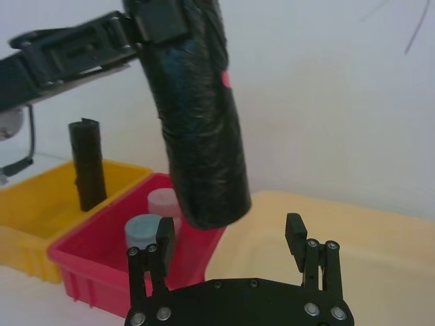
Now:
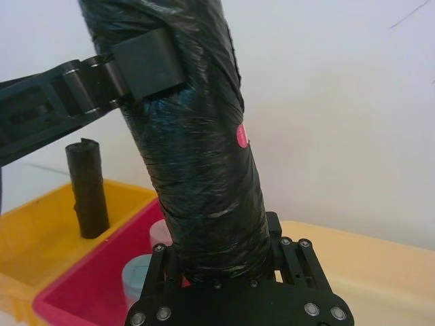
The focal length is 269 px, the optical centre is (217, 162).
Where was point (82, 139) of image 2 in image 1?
[83, 119]
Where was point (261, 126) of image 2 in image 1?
[248, 108]
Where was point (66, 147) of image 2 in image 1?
[69, 125]
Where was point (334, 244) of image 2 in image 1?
[311, 210]
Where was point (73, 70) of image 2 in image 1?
[116, 18]
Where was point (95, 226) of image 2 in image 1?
[94, 198]
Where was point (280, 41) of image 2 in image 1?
[264, 30]
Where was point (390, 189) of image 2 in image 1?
[362, 164]
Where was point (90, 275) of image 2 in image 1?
[94, 234]
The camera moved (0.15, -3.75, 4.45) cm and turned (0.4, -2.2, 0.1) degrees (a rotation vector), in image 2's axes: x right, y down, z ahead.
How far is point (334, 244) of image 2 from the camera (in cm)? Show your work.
Match in image 1: (311, 210)
Lens distortion: small
Corrected for the turn = (311, 210) rotated by (-0.4, 2.2, -0.1) degrees = (323, 212)
Shift in y = 212 − 244 = -32 px
Pixels from centre = 212 − 162 = 50 px
Depth = (focal length × move down − pixels from centre × move ahead) / shift = (269 × (-3.75) − 50 × 4.45) / (-32) = (-1008.75 − 222.5) / (-32) = -1231.25 / (-32) = 38.5 cm
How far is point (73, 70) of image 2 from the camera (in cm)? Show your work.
Match in image 1: (116, 18)
Lens distortion: small
Corrected for the turn = (116, 18) rotated by (-0.4, 2.2, -0.1) degrees = (128, 22)
Shift in x = 128 − 73 = 55 px
Pixels from centre = 128 − 217 = -89 px
Depth = (focal length × move right − pixels from centre × move ahead) / shift = (269 × 0.15 − (-89) × 4.45) / 55 = (40.35 − (-396.05)) / 55 = 436.4 / 55 = 7.9 cm
